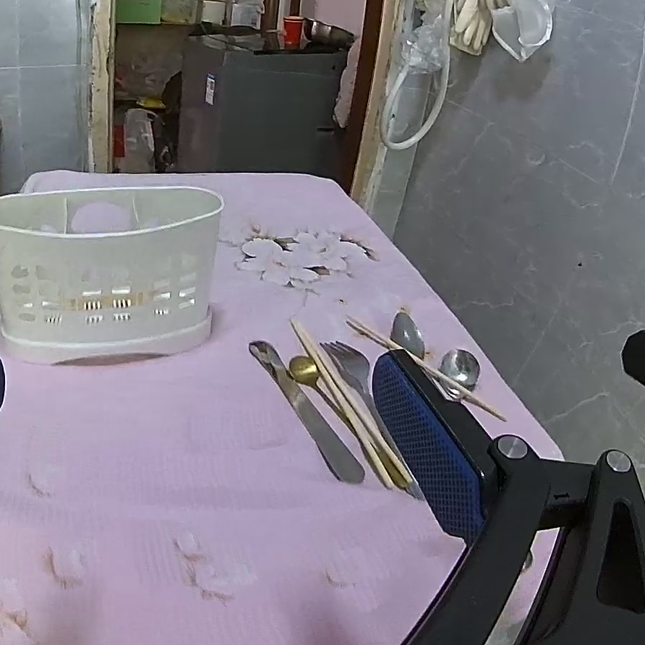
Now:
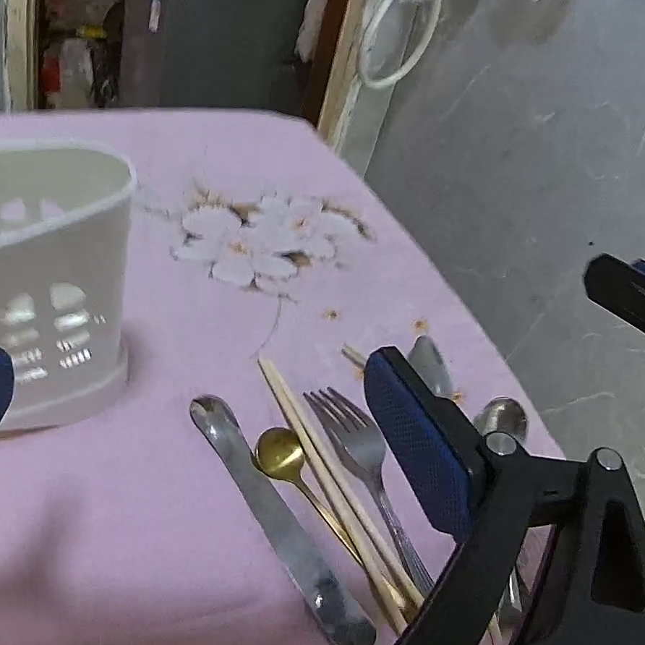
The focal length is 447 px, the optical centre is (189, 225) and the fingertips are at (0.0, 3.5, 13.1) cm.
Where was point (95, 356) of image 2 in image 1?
[196, 304]
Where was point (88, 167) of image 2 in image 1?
[194, 199]
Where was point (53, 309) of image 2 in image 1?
[180, 269]
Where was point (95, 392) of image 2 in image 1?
[192, 331]
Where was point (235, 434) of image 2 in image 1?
[277, 360]
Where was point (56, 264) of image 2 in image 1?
[185, 241]
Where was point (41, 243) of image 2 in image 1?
[176, 229]
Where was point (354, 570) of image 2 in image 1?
[351, 437]
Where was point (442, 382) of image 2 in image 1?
[416, 344]
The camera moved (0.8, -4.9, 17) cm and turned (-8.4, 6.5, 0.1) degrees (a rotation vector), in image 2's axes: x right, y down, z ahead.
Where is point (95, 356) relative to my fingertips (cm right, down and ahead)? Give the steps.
In image 1: (196, 304)
Lens distortion: small
Without the rotation = (196, 304) rotated by (8.4, -6.5, -0.1) degrees = (145, 238)
Disparity in y = 238 - 356 = -118 px
Pixels from centre = 238 - 225 = 13 px
Depth = (focal length * move down - pixels from centre * move ahead) / disparity = (447 * (-4.9) - 13 * 17) / (-118) = (-2190.3 - 221) / (-118) = -2411.3 / (-118) = 20.4 cm
Right of the camera ~ -4.5 cm
Down from the camera ~ 6.3 cm
Offset = (right, down, depth) - fingertips = (-4.5, 6.3, 20.4) - (0.0, 3.5, 13.1) = (-4.5, 2.8, 7.3) cm
Would the fingertips close on that exact spot? no
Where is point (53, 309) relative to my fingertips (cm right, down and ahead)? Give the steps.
In image 1: (180, 269)
Lens distortion: small
Without the rotation = (180, 269) rotated by (8.4, -6.5, -0.1) degrees = (129, 203)
Disparity in y = 203 - 309 = -106 px
Pixels from centre = 203 - 225 = -22 px
Depth = (focal length * move down - pixels from centre * move ahead) / disparity = (447 * (-4.9) - (-22) * 17) / (-106) = (-2190.3 - (-374)) / (-106) = -1816.3 / (-106) = 17.1 cm
Right of the camera ~ -5.5 cm
Down from the camera ~ 3.4 cm
Offset = (right, down, depth) - fingertips = (-5.5, 3.4, 17.1) - (0.0, 3.5, 13.1) = (-5.5, -0.1, 4.0) cm
Would the fingertips close on that exact spot? no
